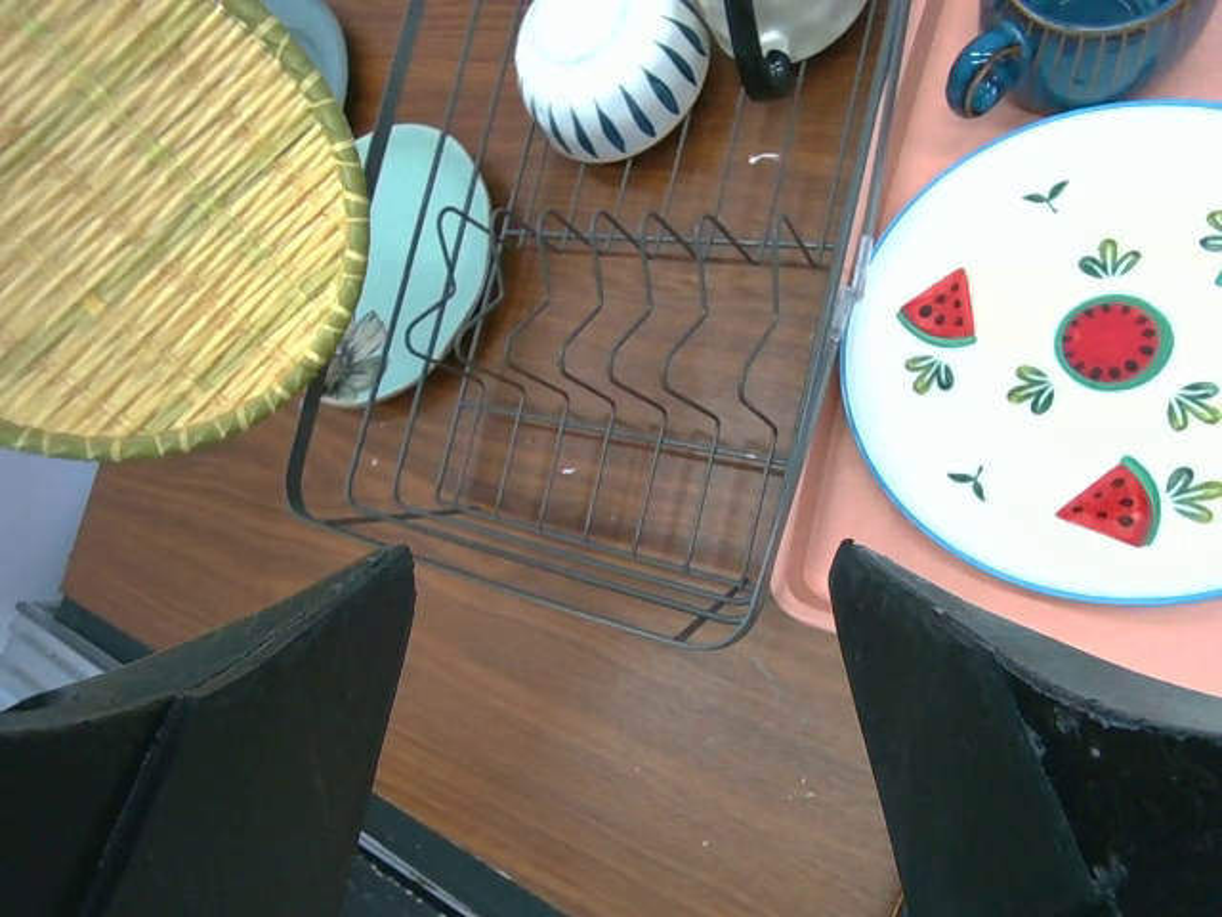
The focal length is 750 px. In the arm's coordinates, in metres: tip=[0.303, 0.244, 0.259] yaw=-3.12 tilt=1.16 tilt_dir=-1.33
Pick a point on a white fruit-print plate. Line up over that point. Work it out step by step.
White fruit-print plate: at (1033, 354)
Spot straight below the gripper: (846, 609)
Offset right in the picture ≈ 0.091 m
Offset up in the picture ≈ 0.103 m
Picture right, in the arm's axes = (cos(yaw), sin(yaw)) = (cos(-3.12), sin(-3.12)) = (-1.000, -0.022)
Picture up, in the arm's axes = (-sin(yaw), cos(yaw)) = (0.022, -1.000)
Move = offset right × picture right + offset up × picture up = 0.091 × (-1.000, -0.022) + 0.103 × (0.022, -1.000) = (-0.089, -0.105) m
New position = tip + move = (0.303, 0.244) + (-0.089, -0.105) = (0.214, 0.139) m
Length of the move = √((-0.089)² + (-0.105)²) = 0.138 m
Lined up to begin with (within 0.02 m)? 0.138 ≥ 0.02, so no
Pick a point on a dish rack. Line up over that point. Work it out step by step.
Dish rack: at (596, 457)
Spot straight below the gripper: (846, 609)
Offset right in the picture ≈ -0.133 m
Offset up in the picture ≈ 0.089 m
Picture right, in the arm's axes = (cos(yaw), sin(yaw)) = (cos(-3.12), sin(-3.12)) = (-1.000, -0.022)
Picture up, in the arm's axes = (-sin(yaw), cos(yaw)) = (0.022, -1.000)
Move = offset right × picture right + offset up × picture up = -0.133 × (-1.000, -0.022) + 0.089 × (0.022, -1.000) = (0.135, -0.086) m
New position = tip + move = (0.303, 0.244) + (0.135, -0.086) = (0.438, 0.158) m
Length of the move = √(0.135² + (-0.086)²) = 0.160 m
Lined up to begin with (within 0.02 m)? 0.160 ≥ 0.02, so no
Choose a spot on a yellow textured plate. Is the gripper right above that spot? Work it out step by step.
Yellow textured plate: at (184, 209)
Spot straight below the gripper: (846, 609)
Offset right in the picture ≈ -0.183 m
Offset up in the picture ≈ 0.138 m
Picture right, in the arm's axes = (cos(yaw), sin(yaw)) = (cos(-3.12), sin(-3.12)) = (-1.000, -0.022)
Picture up, in the arm's axes = (-sin(yaw), cos(yaw)) = (0.022, -1.000)
Move = offset right × picture right + offset up × picture up = -0.183 × (-1.000, -0.022) + 0.138 × (0.022, -1.000) = (0.186, -0.134) m
New position = tip + move = (0.303, 0.244) + (0.186, -0.134) = (0.489, 0.110) m
Length of the move = √(0.186² + (-0.134)²) = 0.229 m
Lined up (within 0.02 m)? 0.229 ≥ 0.02, so no
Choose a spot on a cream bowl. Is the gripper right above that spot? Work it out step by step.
Cream bowl: at (613, 71)
Spot straight below the gripper: (846, 609)
Offset right in the picture ≈ -0.082 m
Offset up in the picture ≈ 0.270 m
Picture right, in the arm's axes = (cos(yaw), sin(yaw)) = (cos(-3.12), sin(-3.12)) = (-1.000, -0.022)
Picture up, in the arm's axes = (-sin(yaw), cos(yaw)) = (0.022, -1.000)
Move = offset right × picture right + offset up × picture up = -0.082 × (-1.000, -0.022) + 0.270 × (0.022, -1.000) = (0.088, -0.268) m
New position = tip + move = (0.303, 0.244) + (0.088, -0.268) = (0.391, -0.024) m
Length of the move = √(0.088² + (-0.268)²) = 0.282 m
Lined up (within 0.02 m)? 0.282 ≥ 0.02, so no
